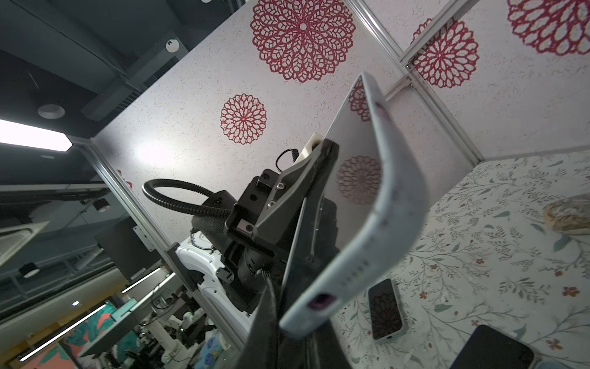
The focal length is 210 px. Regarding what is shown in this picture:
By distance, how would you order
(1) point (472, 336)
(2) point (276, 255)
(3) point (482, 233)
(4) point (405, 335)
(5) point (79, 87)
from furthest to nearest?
1. (5) point (79, 87)
2. (3) point (482, 233)
3. (4) point (405, 335)
4. (1) point (472, 336)
5. (2) point (276, 255)

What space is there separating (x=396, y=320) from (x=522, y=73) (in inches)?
23.96

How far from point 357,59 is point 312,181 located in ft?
2.53

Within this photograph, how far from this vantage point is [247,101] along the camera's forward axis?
74.3 centimetres

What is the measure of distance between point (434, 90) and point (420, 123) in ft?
0.35

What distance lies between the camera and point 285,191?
176mm

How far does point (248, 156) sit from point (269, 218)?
2.002 feet

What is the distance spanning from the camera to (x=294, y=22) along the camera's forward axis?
753 mm

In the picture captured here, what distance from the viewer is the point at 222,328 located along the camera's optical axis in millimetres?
693

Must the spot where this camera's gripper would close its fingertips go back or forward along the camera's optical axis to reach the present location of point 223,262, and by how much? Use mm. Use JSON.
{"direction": "forward", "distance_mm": 166}

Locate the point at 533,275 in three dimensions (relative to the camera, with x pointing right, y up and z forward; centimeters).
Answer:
(38.2, -14.4, 32.7)

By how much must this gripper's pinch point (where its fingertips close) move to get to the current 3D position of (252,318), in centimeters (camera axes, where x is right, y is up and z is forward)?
(-9.2, -24.5, 37.1)

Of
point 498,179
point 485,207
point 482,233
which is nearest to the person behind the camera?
point 482,233

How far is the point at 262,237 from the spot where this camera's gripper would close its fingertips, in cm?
7.1

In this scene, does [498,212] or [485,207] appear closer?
[498,212]

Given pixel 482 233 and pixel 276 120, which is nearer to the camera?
pixel 482 233

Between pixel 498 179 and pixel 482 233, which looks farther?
pixel 498 179

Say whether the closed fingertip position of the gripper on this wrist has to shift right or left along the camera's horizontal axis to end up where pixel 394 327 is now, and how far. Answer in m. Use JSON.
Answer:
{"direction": "right", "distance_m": 0.204}

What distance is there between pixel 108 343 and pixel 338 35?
1.34m

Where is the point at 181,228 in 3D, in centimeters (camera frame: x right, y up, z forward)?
(-39.8, -16.6, 73.2)

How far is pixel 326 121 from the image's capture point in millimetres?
745

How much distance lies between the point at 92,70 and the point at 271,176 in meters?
3.01

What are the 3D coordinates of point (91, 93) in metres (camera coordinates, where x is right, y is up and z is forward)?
(-2.278, 0.906, 2.313)

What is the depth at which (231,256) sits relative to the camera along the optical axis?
251 millimetres

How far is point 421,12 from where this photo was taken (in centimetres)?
58.7

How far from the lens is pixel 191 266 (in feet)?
1.46

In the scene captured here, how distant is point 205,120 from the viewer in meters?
0.74
